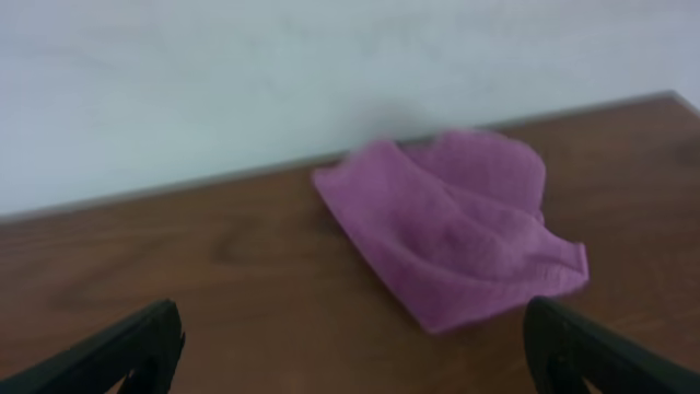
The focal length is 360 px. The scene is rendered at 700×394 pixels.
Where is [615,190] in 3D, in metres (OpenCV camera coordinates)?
(0.263, -0.004, 0.344)

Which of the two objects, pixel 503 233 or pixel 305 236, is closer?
pixel 503 233

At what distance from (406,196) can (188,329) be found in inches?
8.45

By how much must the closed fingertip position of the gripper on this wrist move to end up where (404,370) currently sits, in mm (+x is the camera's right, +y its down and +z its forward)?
(42, 93, 164)

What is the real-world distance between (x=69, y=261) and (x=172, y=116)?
6.38 inches

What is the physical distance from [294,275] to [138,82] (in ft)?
0.691

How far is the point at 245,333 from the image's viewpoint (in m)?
0.279

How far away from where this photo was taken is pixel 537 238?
11.67 inches

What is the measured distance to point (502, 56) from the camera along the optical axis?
1.165 feet

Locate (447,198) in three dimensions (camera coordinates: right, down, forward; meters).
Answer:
(0.089, 0.003, 0.314)

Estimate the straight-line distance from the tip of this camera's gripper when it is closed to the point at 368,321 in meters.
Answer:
0.197

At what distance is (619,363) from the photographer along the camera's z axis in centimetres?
6.3

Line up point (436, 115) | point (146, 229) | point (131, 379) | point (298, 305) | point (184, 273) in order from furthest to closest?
point (436, 115) → point (146, 229) → point (184, 273) → point (298, 305) → point (131, 379)

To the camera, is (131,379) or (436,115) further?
(436,115)

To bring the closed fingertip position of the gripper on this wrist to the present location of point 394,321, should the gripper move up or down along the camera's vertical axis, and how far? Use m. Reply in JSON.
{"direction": "down", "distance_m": 0.064}

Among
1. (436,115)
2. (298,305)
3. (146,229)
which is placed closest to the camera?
(298,305)

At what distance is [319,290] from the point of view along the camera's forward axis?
29.7cm

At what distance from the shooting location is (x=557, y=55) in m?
0.368

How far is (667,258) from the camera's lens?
11.87 inches

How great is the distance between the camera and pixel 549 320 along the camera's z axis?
3.28 inches

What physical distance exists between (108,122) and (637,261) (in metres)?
0.480

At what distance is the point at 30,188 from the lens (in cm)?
35.1

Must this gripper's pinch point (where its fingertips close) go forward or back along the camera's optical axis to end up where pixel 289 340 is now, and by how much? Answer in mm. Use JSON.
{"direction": "forward", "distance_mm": 179}

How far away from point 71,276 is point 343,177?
0.859 feet

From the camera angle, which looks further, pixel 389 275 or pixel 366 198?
pixel 366 198

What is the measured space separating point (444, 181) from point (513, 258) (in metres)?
0.097

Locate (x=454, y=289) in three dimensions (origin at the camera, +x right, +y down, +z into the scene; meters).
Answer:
(0.084, 0.073, 0.276)
